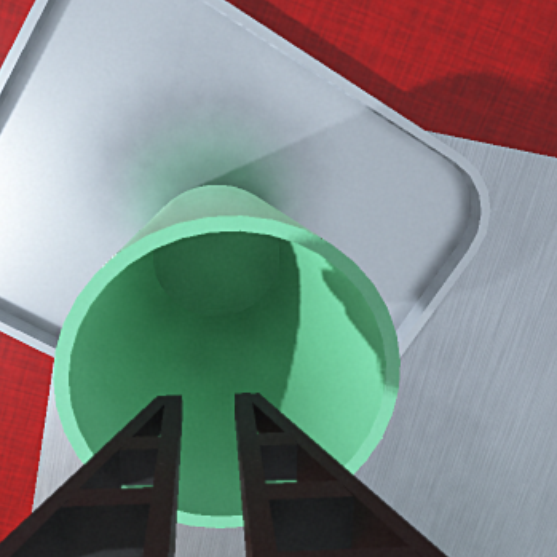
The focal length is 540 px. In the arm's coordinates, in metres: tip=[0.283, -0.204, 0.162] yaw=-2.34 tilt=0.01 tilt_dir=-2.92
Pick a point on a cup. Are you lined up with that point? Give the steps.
Cup: pixel (227, 342)
Spot straight below the gripper: (203, 257)
Error right in the picture ≈ 0.008 m
Error up in the picture ≈ -0.024 m
Picture right, in the arm's axes = (cos(yaw), sin(yaw)) = (cos(-2.34), sin(-2.34)) = (-0.696, -0.718)
Picture up, in the arm's axes = (-sin(yaw), cos(yaw)) = (0.718, -0.696)
Move = error right × picture right + error up × picture up = 0.008 × (-0.696, -0.718) + (-0.024) × (0.718, -0.696) = (-0.023, 0.011) m
New position = tip + move = (0.283, -0.204) + (-0.023, 0.011) = (0.260, -0.193) m
Length of the move = √((-0.023)² + 0.011²) = 0.025 m
Lined up (within 0.02 m)? 0.025 ≥ 0.02, so no
